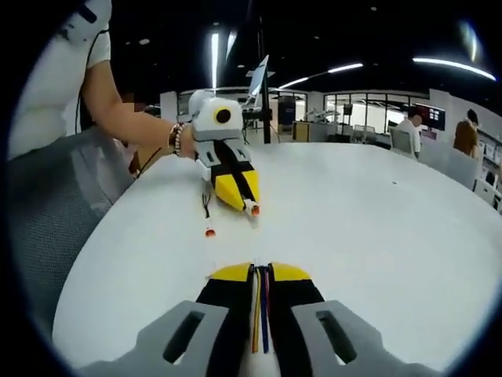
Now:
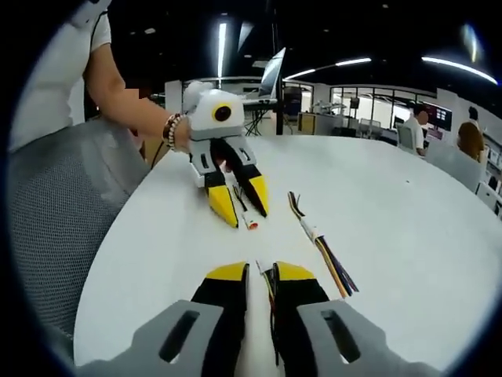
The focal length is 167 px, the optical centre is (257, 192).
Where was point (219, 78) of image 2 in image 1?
[213, 89]
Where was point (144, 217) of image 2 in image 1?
[123, 223]
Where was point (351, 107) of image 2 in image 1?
[345, 113]
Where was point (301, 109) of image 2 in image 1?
[295, 118]
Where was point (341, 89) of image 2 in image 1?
[334, 97]
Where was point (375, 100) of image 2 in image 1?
[368, 106]
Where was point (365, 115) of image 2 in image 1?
[359, 121]
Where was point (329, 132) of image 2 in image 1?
[323, 139]
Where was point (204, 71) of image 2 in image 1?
[199, 82]
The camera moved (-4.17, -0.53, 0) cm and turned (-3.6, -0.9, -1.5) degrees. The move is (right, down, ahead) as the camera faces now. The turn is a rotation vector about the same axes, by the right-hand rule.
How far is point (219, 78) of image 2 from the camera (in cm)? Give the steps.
Match in image 1: (213, 89)
Lens distortion: too large to triangulate
Depth by eye: about 510.0 cm
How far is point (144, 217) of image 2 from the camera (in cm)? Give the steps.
Match in image 1: (123, 223)
Lens distortion: too large to triangulate
Depth by eye: about 18.8 cm
